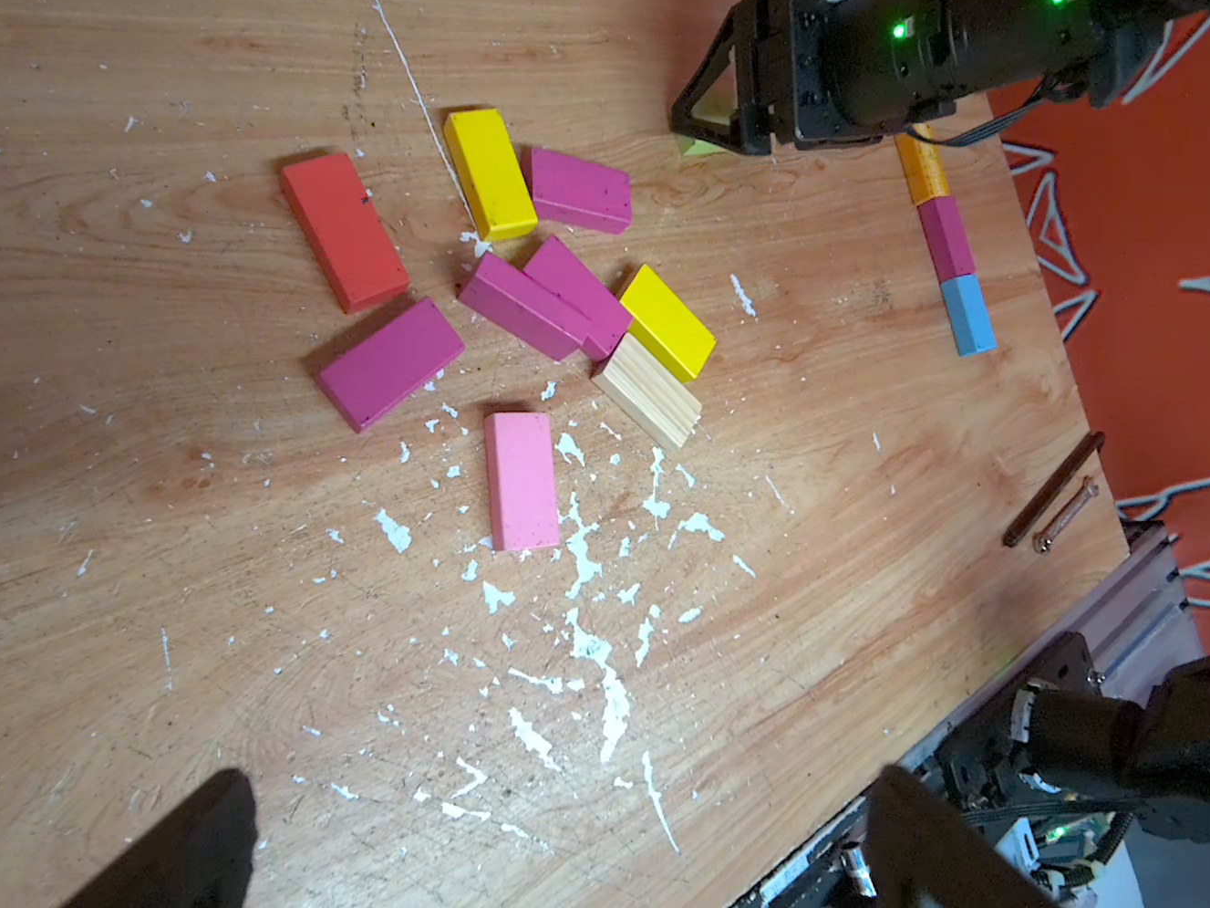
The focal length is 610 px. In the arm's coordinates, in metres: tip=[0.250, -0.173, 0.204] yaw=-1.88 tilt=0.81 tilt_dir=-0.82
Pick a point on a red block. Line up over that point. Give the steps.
Red block: at (323, 186)
Going straight down, the gripper lands at: (359, 670)
Error right in the image ≈ -0.030 m
Error up in the image ≈ 0.189 m
Image right, in the arm's axes = (cos(yaw), sin(yaw)) = (cos(-1.88), sin(-1.88)) = (-0.304, -0.953)
Image up, in the arm's axes = (-sin(yaw), cos(yaw)) = (0.953, -0.304)
Move = error right · image right + error up · image up = -0.030 · (-0.304, -0.953) + 0.189 · (0.953, -0.304) = (0.189, -0.029) m
New position = tip + move = (0.250, -0.173) + (0.189, -0.029) = (0.439, -0.202) m
Length of the move = √(0.189² + (-0.029)²) = 0.191 m
Lined up to begin with (within 0.02 m)? 0.191 ≥ 0.02, so no
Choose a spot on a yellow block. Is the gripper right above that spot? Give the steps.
Yellow block: at (487, 163)
Going straight down, the gripper lands at: (359, 670)
Error right in the image ≈ 0.042 m
Error up in the image ≈ 0.222 m
Image right, in the arm's axes = (cos(yaw), sin(yaw)) = (cos(-1.88), sin(-1.88)) = (-0.304, -0.953)
Image up, in the arm's axes = (-sin(yaw), cos(yaw)) = (0.953, -0.304)
Move = error right · image right + error up · image up = 0.042 · (-0.304, -0.953) + 0.222 · (0.953, -0.304) = (0.199, -0.108) m
New position = tip + move = (0.250, -0.173) + (0.199, -0.108) = (0.449, -0.281) m
Length of the move = √(0.199² + (-0.108)²) = 0.226 m
Lined up (within 0.02 m)? 0.226 ≥ 0.02, so no
